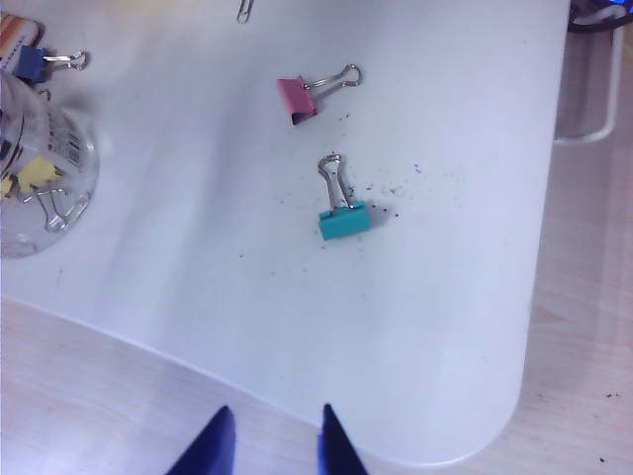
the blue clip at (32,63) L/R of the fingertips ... Left
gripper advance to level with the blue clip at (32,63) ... 26 cm
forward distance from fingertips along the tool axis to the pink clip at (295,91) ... 20 cm
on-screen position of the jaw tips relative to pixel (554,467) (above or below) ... Above
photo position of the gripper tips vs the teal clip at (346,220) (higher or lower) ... Lower
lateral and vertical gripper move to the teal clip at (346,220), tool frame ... Right by 2 cm, down by 3 cm
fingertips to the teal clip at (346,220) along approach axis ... 14 cm
